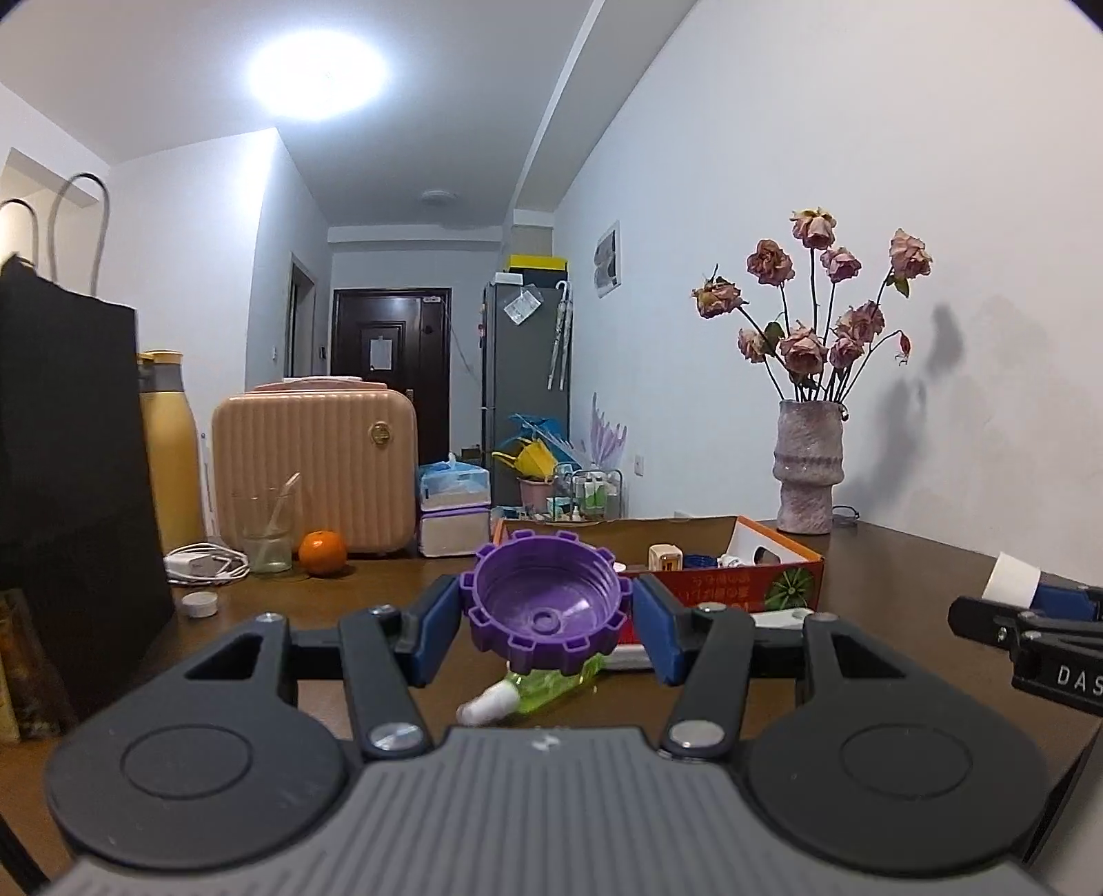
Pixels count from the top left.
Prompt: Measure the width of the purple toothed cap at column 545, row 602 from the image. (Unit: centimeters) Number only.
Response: 4.6

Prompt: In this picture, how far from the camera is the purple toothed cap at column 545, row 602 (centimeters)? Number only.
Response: 15.5

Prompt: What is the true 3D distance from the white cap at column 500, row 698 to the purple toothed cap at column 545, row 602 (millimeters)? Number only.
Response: 194

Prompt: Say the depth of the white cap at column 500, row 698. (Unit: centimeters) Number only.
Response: 31.1

